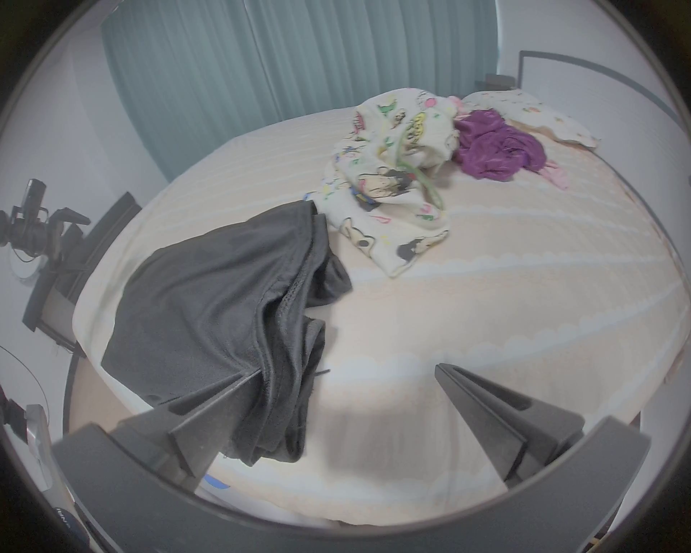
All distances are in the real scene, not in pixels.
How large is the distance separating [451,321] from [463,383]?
0.197 feet

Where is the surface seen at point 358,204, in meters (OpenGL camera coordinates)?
(0.013, 0.074, -0.182)

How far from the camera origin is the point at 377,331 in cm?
12.5

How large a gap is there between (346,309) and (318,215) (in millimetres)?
85

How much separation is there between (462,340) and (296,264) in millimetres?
128

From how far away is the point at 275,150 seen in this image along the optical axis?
0.450 metres

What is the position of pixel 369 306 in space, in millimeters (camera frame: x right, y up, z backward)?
(18, -22, -136)

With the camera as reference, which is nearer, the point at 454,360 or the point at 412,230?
the point at 454,360

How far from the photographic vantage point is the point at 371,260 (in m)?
0.161

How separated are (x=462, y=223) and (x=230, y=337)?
0.232 meters

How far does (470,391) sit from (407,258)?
0.108m

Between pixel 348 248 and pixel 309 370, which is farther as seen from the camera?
pixel 348 248

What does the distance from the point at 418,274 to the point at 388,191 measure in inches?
3.32

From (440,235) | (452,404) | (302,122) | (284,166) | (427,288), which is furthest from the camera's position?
(302,122)

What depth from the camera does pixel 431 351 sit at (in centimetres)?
11.0

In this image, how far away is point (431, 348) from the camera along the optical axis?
11.1 cm

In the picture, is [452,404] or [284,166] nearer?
[452,404]

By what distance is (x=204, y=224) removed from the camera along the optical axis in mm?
267

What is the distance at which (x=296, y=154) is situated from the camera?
383 millimetres

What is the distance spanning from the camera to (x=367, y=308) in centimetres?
13.6

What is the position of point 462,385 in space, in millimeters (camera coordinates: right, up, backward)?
(50, -46, -65)

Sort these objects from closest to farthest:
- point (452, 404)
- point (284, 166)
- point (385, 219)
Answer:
point (452, 404) < point (385, 219) < point (284, 166)

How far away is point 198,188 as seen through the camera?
418 mm
